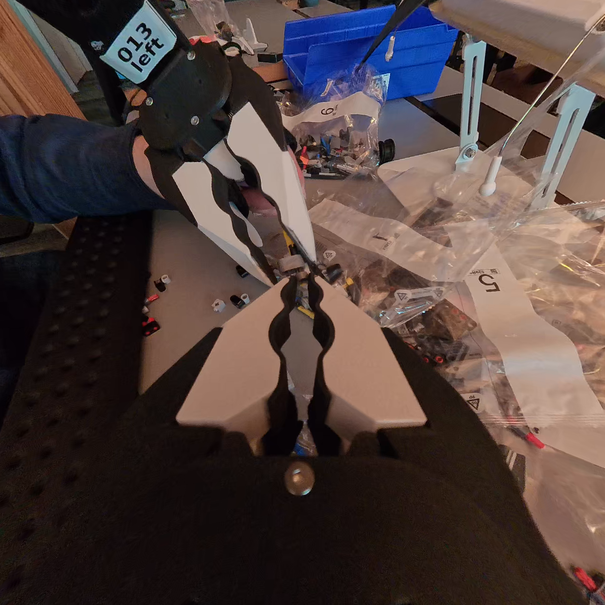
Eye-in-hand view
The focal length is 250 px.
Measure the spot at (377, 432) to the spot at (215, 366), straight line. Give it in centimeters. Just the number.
4.9

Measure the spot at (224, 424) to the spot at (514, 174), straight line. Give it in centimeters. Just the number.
47.3

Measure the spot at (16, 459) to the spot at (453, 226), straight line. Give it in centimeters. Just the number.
40.5

